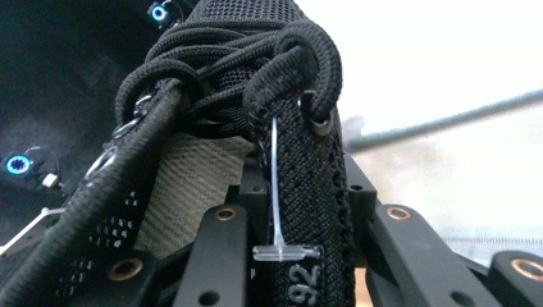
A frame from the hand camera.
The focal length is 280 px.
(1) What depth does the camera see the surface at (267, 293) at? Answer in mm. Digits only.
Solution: 68
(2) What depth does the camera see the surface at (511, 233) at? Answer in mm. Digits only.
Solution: 243
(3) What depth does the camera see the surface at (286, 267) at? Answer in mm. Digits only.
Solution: 67
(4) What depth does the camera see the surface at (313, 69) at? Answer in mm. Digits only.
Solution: 72
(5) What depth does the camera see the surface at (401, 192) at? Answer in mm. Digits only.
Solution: 361
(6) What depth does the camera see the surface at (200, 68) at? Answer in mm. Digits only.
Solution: 92
